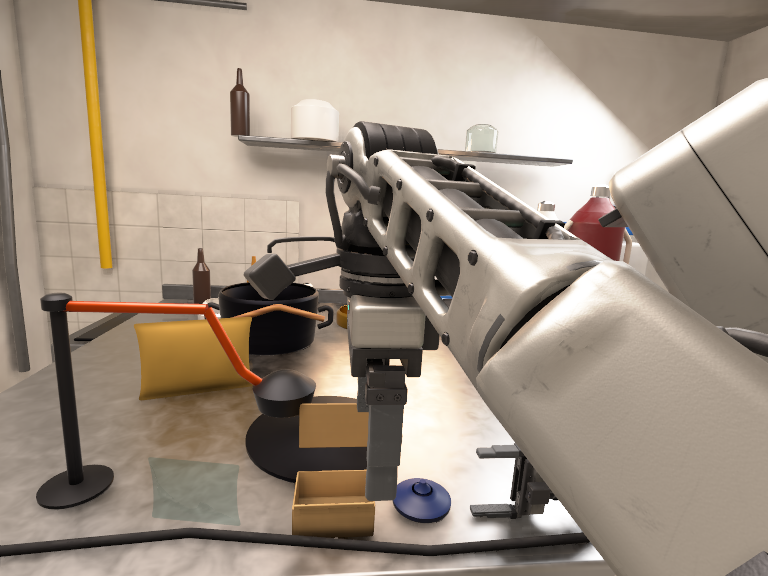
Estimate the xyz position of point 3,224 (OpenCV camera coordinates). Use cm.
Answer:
(-195.7, -32.7, 212.5)

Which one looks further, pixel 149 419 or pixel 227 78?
pixel 227 78

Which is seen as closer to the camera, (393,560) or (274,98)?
(393,560)

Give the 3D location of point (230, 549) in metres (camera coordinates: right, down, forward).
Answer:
(-0.251, 0.427, 0.674)

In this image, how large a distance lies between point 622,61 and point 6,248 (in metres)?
3.700

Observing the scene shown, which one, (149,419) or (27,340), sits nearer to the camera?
(149,419)

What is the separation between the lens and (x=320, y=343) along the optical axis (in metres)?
1.663

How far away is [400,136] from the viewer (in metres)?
0.273

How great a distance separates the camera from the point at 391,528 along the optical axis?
73.6 cm

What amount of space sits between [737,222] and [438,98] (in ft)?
8.420

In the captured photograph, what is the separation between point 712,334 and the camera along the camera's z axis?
10.2 centimetres

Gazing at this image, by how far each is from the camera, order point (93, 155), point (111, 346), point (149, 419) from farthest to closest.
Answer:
point (93, 155) → point (111, 346) → point (149, 419)

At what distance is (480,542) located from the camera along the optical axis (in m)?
0.700

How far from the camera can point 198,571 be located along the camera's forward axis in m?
0.632

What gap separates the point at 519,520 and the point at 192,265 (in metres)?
2.360

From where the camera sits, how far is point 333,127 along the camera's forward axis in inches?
87.15

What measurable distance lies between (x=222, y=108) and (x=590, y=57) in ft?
7.451

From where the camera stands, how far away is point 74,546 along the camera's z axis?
65.6 cm

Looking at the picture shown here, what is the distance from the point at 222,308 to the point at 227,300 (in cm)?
5.8

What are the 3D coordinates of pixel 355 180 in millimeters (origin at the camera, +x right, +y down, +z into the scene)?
(-17, -64, 247)

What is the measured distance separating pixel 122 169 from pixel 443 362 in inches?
85.94

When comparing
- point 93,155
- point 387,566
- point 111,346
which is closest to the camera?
point 387,566

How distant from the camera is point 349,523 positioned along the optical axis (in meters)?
0.705
